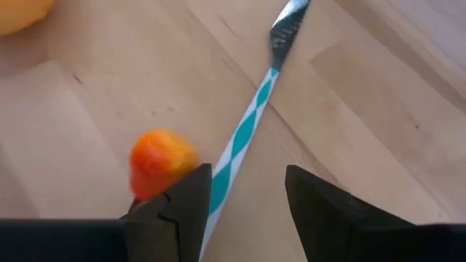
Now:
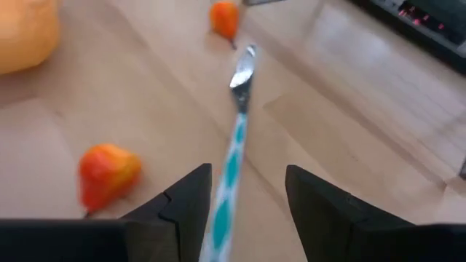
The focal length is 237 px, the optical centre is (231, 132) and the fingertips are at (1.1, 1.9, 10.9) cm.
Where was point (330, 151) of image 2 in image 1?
[387, 117]
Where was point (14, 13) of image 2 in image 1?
out of view
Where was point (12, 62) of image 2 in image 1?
[14, 21]
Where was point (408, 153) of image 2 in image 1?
out of view
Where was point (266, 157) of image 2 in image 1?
[312, 126]
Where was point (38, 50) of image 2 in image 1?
[40, 1]
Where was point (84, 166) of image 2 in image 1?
[135, 157]
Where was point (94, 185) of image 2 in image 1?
[145, 177]
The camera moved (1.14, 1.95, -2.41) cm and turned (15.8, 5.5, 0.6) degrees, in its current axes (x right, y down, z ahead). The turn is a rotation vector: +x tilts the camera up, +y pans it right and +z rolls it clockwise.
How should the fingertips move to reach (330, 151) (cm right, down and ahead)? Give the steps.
Match in image 1: (387, 117)
Lens distortion: small
Corrected for the turn = (387, 117) rotated by (-15.8, -5.5, -0.6) degrees = (359, 181)
Parallax in y = 181 − 151 = 30 px
Pixels from centre = 181 − 132 = 49 px
Depth = (focal length × move down − pixels from centre × move ahead) / parallax = (237 × 1.95 − 49 × (-2.41)) / 30 = (462.15 − (-118.09)) / 30 = 580.24 / 30 = 19.3 cm
Right of the camera = (x − centre x) × depth / focal length = (330 − 231) × 19.3 / 237 = 8.1 cm
Down from the camera = (y − centre y) × depth / focal length = (151 − 132) × 19.3 / 237 = 1.5 cm
From the fingertips = (right, down, depth) − fingertips = (8.1, 1.5, 19.3) − (1.1, 1.9, 10.9) = (7.0, -0.4, 8.4) cm
Would closing now pinch that exact spot? no
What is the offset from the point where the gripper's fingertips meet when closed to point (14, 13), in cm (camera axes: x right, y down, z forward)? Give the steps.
Match in image 1: out of view, so can't triangulate
Depth by eye ≈ 13.4 cm
Right of the camera = (x − centre x) × depth / focal length = (14 − 231) × 13.4 / 237 = -12.3 cm
Down from the camera = (y − centre y) × depth / focal length = (13 − 132) × 13.4 / 237 = -6.7 cm
From the fingertips = (right, down, depth) − fingertips = (-12.3, -6.7, 13.4) − (1.1, 1.9, 10.9) = (-13.4, -8.6, 2.5) cm
Would closing now pinch that exact spot? no
